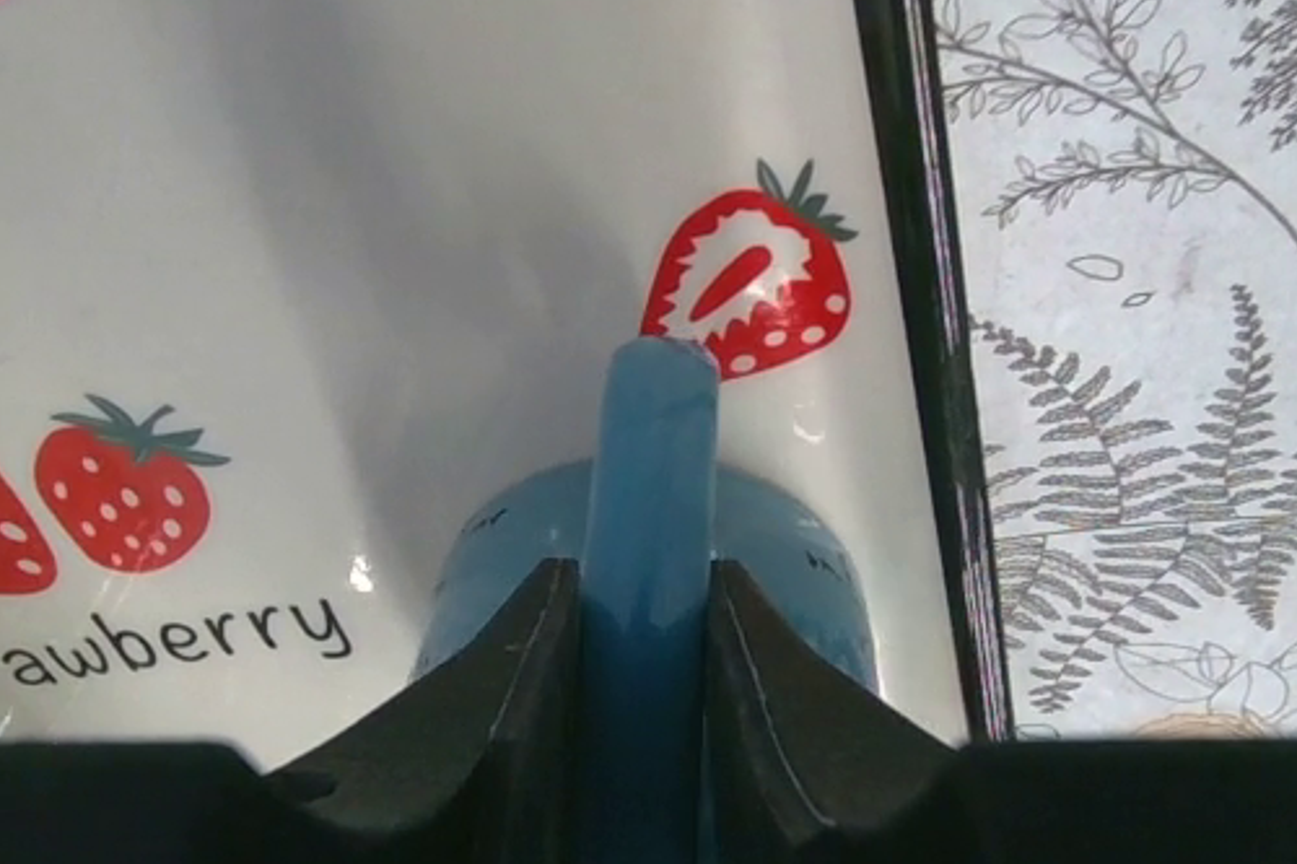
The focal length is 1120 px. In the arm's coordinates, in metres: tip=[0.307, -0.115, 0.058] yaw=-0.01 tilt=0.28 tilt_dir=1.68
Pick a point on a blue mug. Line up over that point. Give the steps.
Blue mug: pixel (639, 512)
Going straight down, the gripper lands at: (647, 567)
Offset right in the image ≈ 0.001 m
Offset up in the image ≈ 0.022 m
Image right, in the arm's axes = (cos(yaw), sin(yaw)) = (cos(-0.01), sin(-0.01)) = (1.000, -0.010)
Image up, in the arm's axes = (-sin(yaw), cos(yaw)) = (0.010, 1.000)
Move = offset right × image right + offset up × image up = 0.001 × (1.000, -0.010) + 0.022 × (0.010, 1.000) = (0.001, 0.022) m
New position = tip + move = (0.307, -0.115) + (0.001, 0.022) = (0.308, -0.093) m
Length of the move = √(0.001² + 0.022²) = 0.022 m
Already lined up (within 0.02 m)? 0.022 ≥ 0.02, so no
